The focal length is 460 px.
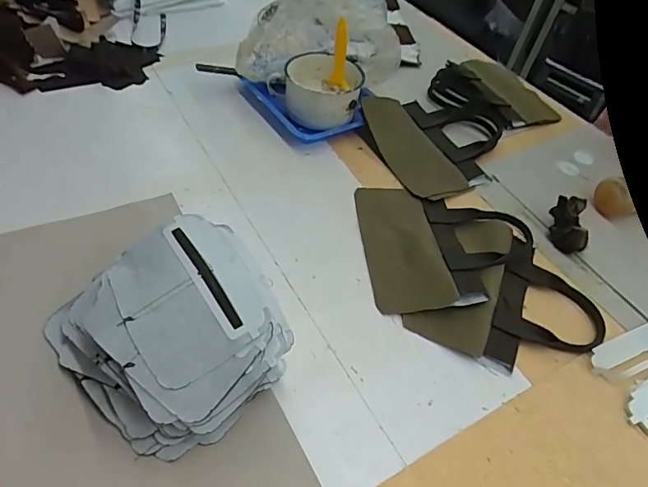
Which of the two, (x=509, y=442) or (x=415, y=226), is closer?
(x=509, y=442)

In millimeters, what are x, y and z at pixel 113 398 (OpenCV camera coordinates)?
(-222, 163, 483)

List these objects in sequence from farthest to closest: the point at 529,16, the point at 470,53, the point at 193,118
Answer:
the point at 529,16 → the point at 470,53 → the point at 193,118

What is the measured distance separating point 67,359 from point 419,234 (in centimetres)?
48.9

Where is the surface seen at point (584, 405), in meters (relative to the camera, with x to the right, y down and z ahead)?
(0.315, 0.197, 0.556)

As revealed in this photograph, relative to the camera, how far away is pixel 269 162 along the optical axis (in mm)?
822

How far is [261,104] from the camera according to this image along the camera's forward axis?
836 millimetres

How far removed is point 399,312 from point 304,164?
1.089ft

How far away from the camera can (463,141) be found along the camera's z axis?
33.06 inches

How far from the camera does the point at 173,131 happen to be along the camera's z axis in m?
0.824

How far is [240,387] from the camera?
0.460 meters

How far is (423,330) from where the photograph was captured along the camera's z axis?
1.975ft

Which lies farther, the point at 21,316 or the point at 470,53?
the point at 470,53

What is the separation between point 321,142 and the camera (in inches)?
32.16

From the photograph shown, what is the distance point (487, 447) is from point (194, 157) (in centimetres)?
64.4

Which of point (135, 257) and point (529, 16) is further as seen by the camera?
point (529, 16)

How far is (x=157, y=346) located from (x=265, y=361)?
4.34 inches

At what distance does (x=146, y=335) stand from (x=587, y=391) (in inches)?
20.60

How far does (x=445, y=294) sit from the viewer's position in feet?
2.037

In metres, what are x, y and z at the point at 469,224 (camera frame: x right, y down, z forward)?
(0.227, -0.030, 0.718)

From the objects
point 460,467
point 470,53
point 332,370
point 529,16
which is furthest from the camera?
point 529,16

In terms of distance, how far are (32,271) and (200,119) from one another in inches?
14.51

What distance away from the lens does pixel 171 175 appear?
32.44 inches
